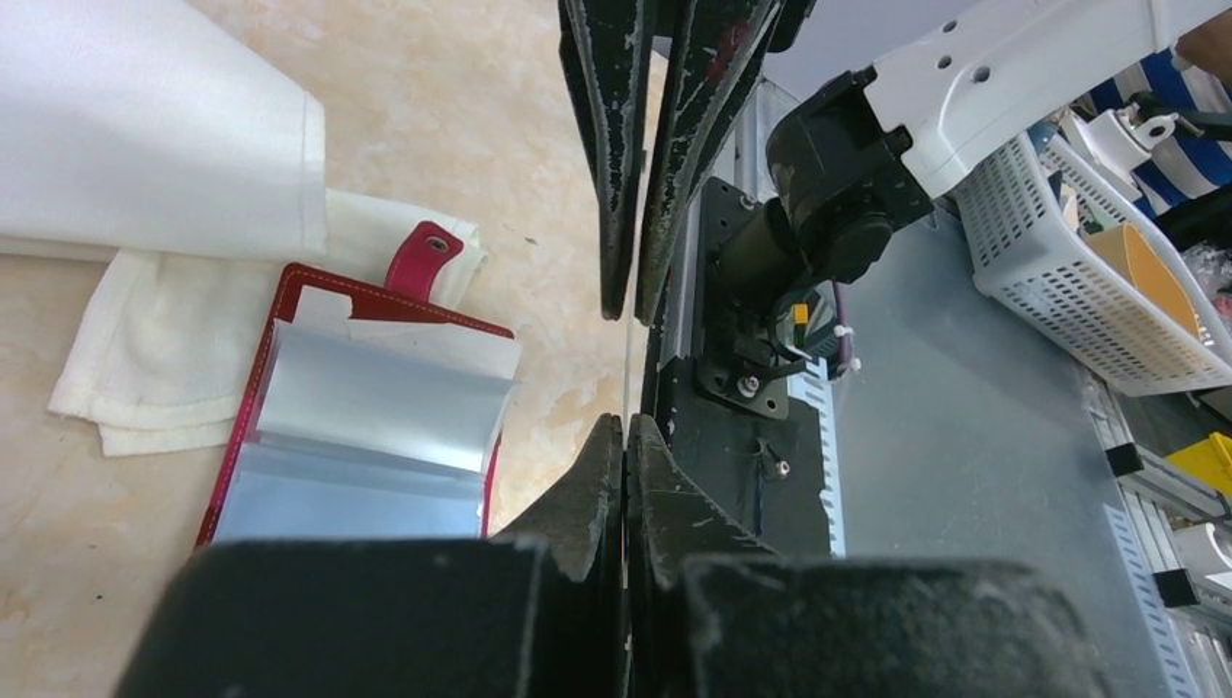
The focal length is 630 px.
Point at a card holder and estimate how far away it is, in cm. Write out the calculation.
Pixel: (356, 458)
Opposite edges: (242, 402), (493, 474)
Span in the image = √((493 − 242)² + (474 − 402)²) = 261 px
Actual span ≈ 10.3 cm
Depth = focal length × actual span / span in the image = 630 × 10.3 / 261 = 24.9 cm
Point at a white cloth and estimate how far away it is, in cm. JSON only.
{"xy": [173, 323], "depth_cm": 23.3}
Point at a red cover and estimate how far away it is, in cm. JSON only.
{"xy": [378, 304], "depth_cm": 26.9}
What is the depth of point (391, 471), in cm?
25.4
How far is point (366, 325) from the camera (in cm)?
24.7
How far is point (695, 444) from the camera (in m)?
0.357
